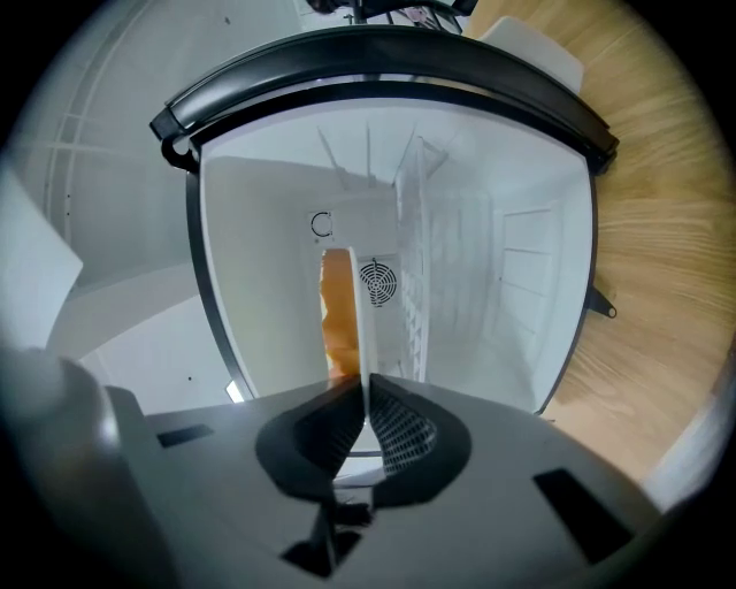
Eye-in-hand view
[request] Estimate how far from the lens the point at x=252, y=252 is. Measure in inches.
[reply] 6.8in
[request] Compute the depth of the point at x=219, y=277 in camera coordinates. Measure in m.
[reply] 0.129m
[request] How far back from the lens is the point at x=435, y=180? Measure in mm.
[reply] 240mm
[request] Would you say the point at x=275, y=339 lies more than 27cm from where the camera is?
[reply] no
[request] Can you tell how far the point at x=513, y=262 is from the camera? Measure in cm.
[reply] 25.7cm
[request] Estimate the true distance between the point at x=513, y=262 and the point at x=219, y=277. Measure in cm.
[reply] 41.9cm
